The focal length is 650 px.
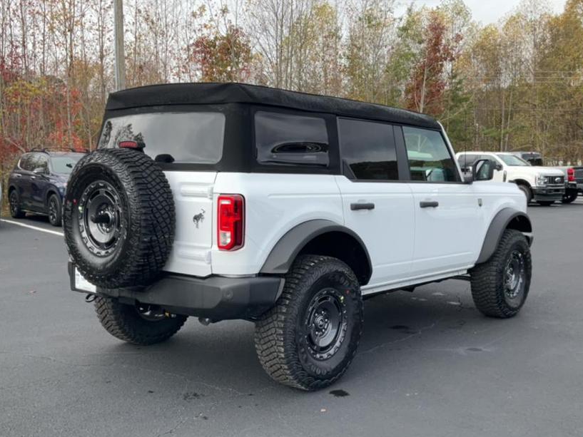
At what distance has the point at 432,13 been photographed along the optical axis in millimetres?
39258

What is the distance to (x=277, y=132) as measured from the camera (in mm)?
4342

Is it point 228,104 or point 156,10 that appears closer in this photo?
point 228,104

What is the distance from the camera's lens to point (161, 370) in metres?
4.79

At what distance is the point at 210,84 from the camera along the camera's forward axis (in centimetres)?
423

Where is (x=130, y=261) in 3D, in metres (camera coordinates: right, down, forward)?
(-0.96, 0.26, 3.91)

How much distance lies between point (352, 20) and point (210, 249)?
2265 cm

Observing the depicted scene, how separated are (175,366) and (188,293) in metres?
1.14

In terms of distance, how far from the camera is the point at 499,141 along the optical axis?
48.7m

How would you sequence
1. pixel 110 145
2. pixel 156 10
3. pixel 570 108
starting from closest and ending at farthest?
pixel 110 145
pixel 156 10
pixel 570 108

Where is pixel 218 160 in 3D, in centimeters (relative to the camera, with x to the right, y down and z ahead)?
(-45, -37, 409)

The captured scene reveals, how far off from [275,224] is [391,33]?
23.7 metres

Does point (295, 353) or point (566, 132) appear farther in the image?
point (566, 132)

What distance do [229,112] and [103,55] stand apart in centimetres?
1792

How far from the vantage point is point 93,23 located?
66.6 feet

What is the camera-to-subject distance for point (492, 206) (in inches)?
249

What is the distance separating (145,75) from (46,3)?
3.85m

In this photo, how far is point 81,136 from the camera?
21.0 metres

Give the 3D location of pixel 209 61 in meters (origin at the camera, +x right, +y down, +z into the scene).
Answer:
(-2.51, -4.80, 20.06)

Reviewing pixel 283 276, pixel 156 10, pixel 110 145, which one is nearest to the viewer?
pixel 283 276

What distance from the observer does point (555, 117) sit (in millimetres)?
45936

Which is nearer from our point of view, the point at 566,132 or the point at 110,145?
the point at 110,145

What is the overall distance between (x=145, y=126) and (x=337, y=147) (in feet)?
4.52
